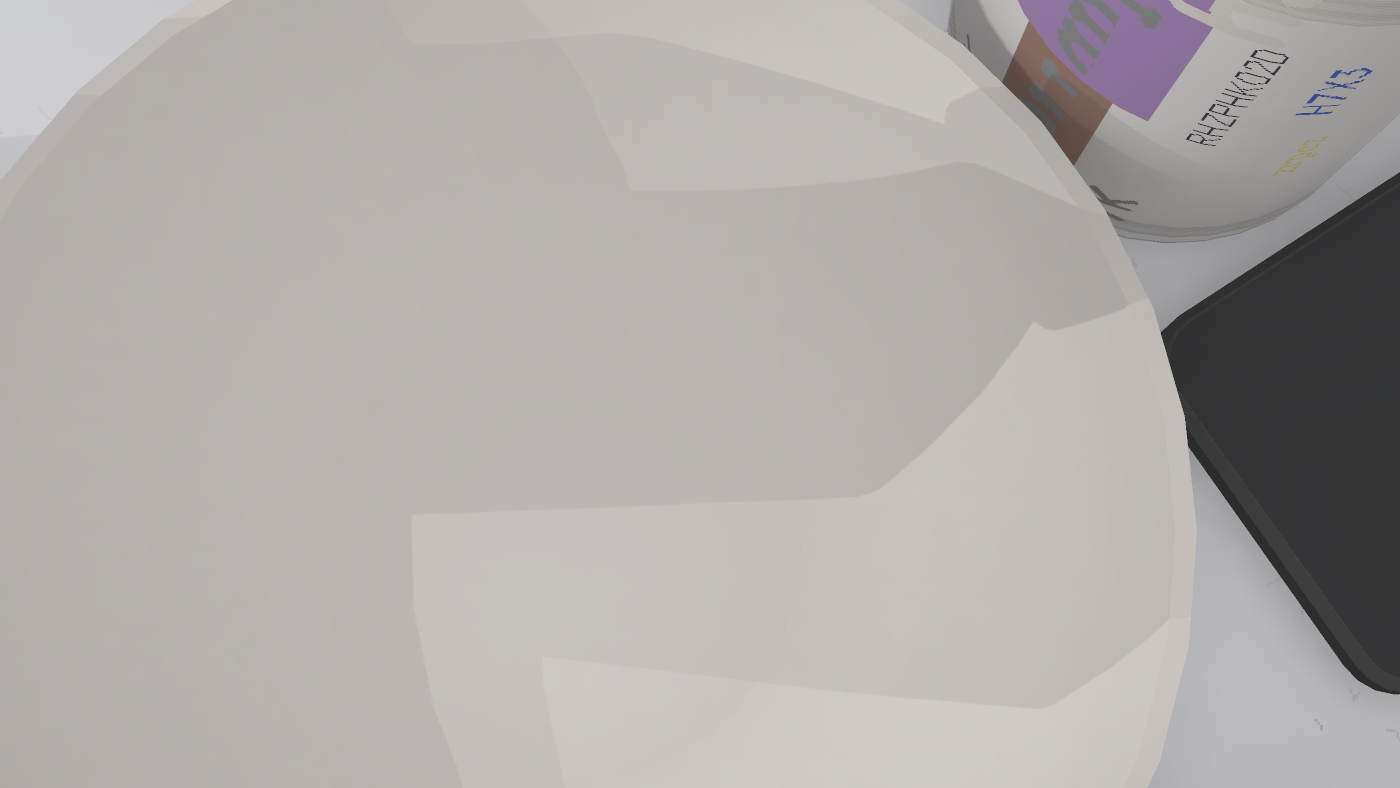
| distance from camera to point (x=1148, y=292) (inches) | 12.0 |
| range point (x=430, y=726) to point (x=5, y=683) (inches) | 2.5 |
| point (x=430, y=726) observed depth (inches) | 11.3 |
| depth at point (x=270, y=155) (inches) | 11.3 |
